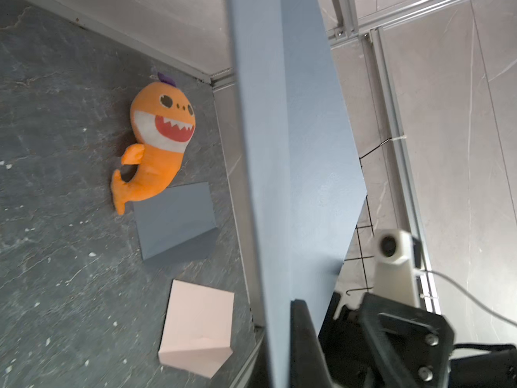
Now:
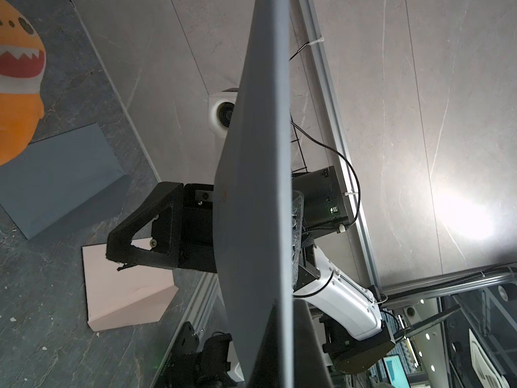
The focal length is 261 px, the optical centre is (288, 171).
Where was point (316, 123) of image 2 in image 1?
[392, 213]
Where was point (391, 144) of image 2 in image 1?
[479, 249]
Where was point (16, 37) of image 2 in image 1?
[183, 116]
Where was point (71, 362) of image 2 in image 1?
[136, 386]
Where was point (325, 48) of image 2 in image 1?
[407, 144]
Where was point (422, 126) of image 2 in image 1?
out of view
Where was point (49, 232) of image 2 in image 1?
[156, 258]
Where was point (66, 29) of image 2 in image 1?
[206, 114]
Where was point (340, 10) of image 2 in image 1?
[425, 115]
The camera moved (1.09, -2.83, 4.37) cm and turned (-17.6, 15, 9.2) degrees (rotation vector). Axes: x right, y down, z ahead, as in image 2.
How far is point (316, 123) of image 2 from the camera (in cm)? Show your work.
In image 1: (392, 213)
Lens distortion: small
Without the rotation = (392, 213) rotated by (17.6, -15, -9.2) degrees = (318, 121)
Parallax in x = 318 - 316 = 2 px, too small to triangulate
Depth ≈ 67.9 cm
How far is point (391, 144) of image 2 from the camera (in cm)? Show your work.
In image 1: (479, 249)
Lens distortion: small
Without the rotation = (479, 249) rotated by (17.6, -15, -9.2) degrees = (388, 140)
Parallax in y = 140 - 144 = -4 px, too small to triangulate
Depth ≈ 68.5 cm
